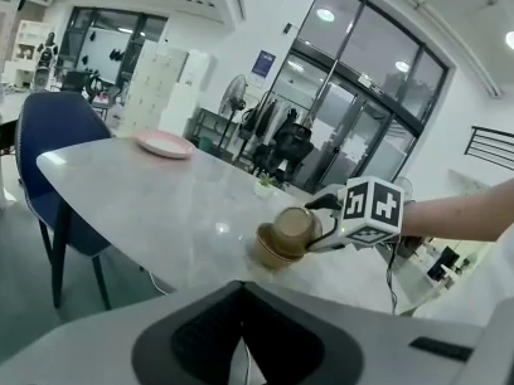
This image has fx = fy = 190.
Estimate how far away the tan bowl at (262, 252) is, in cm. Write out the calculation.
Real size ~ 9.1 cm
Opposite edges: (256, 235), (289, 265)
Size in pixels = sqrt((289 - 256)**2 + (265 - 235)**2) = 45 px
Distance from the camera = focal length * real size / size in pixels = 190 * 9.1 / 45 = 38.4 cm
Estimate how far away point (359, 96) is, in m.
3.40
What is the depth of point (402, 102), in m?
3.26
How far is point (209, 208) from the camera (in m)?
0.50
